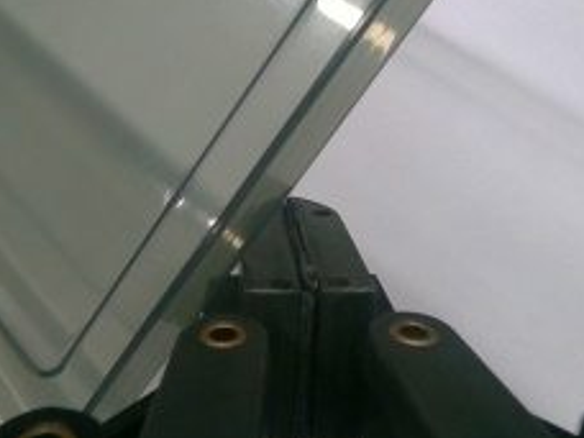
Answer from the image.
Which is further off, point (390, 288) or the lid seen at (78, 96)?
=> The lid seen at (78, 96) is further away.
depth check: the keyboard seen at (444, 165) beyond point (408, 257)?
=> I can't answer that: there isn't a keyboard in the photo.
